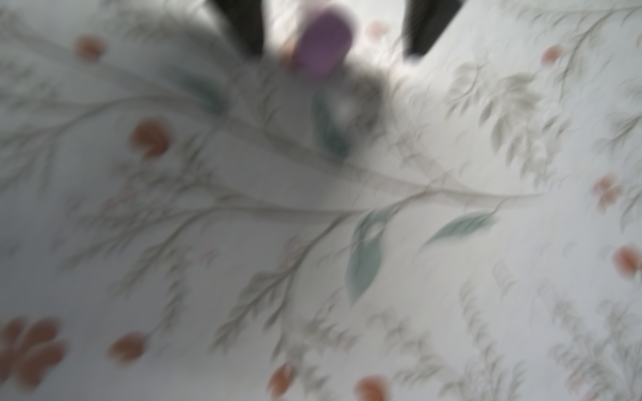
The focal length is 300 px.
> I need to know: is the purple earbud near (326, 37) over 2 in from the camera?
yes
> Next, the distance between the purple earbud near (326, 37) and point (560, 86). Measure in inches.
3.9 in
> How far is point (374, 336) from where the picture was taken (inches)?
3.6 in
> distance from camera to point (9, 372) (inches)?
3.0 in
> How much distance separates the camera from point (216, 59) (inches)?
3.9 in
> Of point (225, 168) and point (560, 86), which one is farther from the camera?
point (560, 86)
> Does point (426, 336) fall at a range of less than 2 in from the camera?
no
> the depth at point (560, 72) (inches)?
4.8 in
